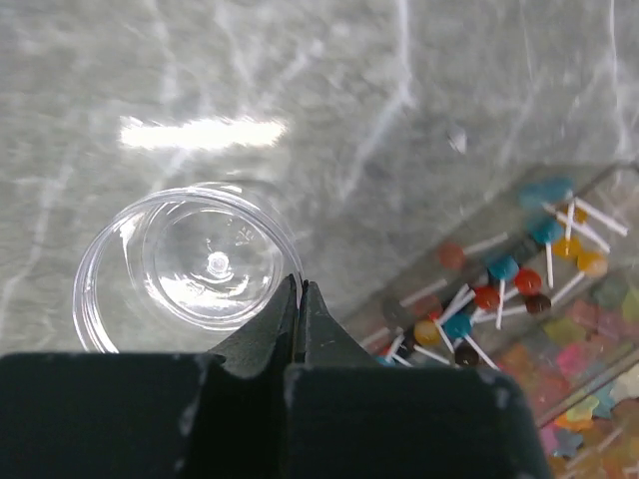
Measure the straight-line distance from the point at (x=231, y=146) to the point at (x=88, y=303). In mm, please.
About 126 mm

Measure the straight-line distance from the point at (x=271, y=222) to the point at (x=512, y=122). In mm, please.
About 143 mm

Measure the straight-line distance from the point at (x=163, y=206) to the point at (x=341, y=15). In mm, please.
About 137 mm

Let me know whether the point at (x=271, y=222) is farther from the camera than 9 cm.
Yes

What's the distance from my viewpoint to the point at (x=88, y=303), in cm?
About 22.7 cm

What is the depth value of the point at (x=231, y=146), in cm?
About 21.0 cm

